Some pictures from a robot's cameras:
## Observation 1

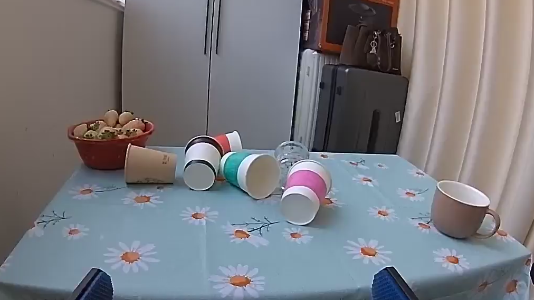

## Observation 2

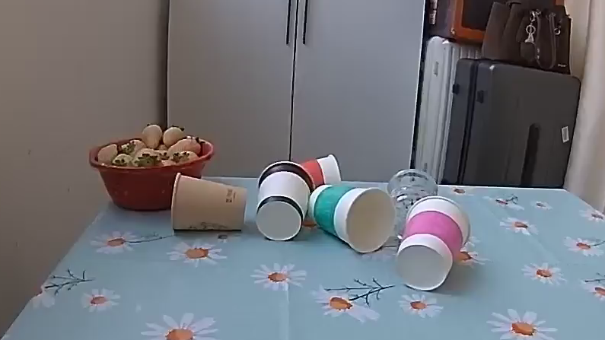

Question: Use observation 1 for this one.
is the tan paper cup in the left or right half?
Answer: left

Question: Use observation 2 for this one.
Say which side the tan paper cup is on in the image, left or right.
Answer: left

